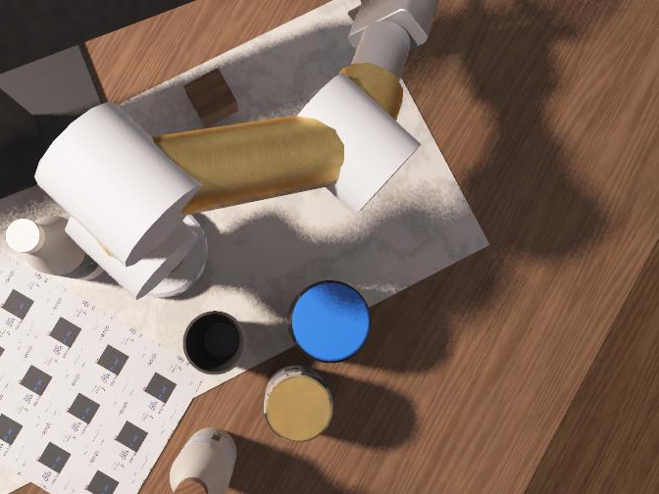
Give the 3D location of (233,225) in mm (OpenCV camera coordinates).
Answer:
(-115, -25, 949)

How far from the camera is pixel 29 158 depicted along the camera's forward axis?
929 millimetres

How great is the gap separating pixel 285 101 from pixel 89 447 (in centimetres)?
47.2

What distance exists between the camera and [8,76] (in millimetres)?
936

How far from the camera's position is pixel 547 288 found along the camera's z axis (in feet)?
3.185

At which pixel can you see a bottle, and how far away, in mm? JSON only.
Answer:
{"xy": [51, 248], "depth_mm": 749}

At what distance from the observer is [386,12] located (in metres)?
0.755

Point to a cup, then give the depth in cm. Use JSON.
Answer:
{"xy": [214, 342], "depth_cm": 93.1}

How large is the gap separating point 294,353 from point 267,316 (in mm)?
55

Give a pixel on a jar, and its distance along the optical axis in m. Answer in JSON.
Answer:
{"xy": [297, 404], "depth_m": 0.801}

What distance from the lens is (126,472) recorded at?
915 millimetres

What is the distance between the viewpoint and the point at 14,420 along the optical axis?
91.2 cm

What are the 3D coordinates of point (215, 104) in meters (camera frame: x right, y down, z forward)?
(-0.132, -0.165, 0.914)

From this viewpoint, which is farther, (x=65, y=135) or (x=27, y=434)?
(x=27, y=434)

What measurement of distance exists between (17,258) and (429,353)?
0.503 metres

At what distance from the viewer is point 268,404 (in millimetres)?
800

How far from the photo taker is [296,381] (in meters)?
0.803

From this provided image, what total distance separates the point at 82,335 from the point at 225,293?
0.571 feet
